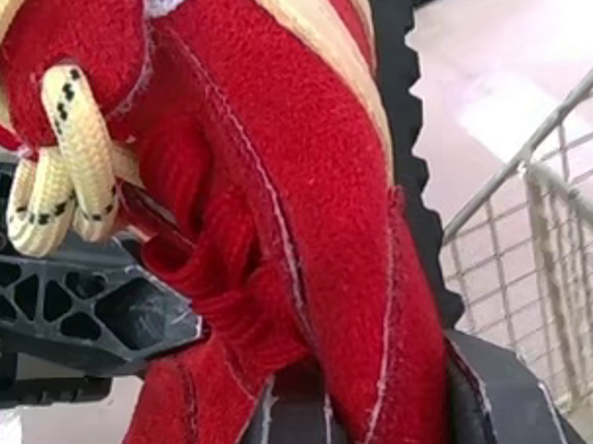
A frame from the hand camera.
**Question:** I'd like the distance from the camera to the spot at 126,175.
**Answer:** 0.098 metres

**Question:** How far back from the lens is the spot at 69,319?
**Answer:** 0.184 metres

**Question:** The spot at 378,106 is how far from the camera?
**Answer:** 0.087 metres

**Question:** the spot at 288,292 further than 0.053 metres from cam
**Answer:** yep

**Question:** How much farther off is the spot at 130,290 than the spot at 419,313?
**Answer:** 0.109 metres

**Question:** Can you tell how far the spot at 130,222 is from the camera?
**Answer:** 0.105 metres

